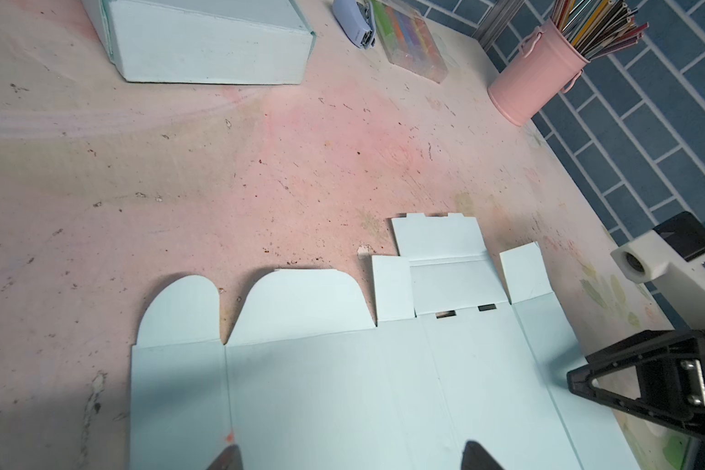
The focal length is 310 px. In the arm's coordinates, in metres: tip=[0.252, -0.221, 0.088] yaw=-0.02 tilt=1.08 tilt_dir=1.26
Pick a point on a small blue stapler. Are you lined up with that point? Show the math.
Small blue stapler: pixel (354, 17)
Where the gripper would land if lowered straight down: (270, 465)
Offset right in the image ≈ 0.038 m
Offset up in the image ≈ 0.440 m
Image right, in the arm's axes = (cos(yaw), sin(yaw)) = (cos(-0.02), sin(-0.02)) = (1.000, -0.020)
Image up, in the arm's axes = (-sin(yaw), cos(yaw)) = (0.020, 1.000)
Move = offset right · image right + offset up · image up = 0.038 · (1.000, -0.020) + 0.440 · (0.020, 1.000) = (0.047, 0.439) m
Goal = tip + move = (0.252, -0.221) + (0.047, 0.439) = (0.299, 0.218) m
Length of the move = √(0.047² + 0.439²) = 0.442 m
Lined up (within 0.02 m)? 0.442 ≥ 0.02, so no
